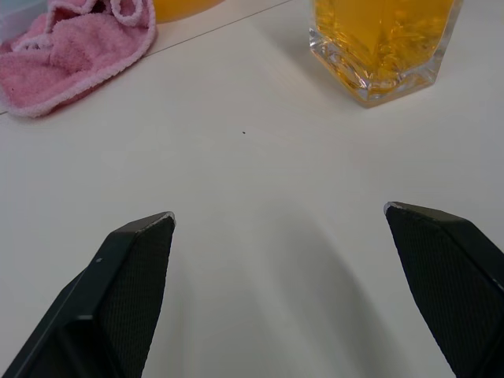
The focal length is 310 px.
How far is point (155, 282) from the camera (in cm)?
8.2
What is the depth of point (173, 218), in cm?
10.4
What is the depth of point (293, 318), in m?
0.13
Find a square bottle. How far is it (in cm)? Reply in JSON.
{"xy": [381, 43], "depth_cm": 17.4}
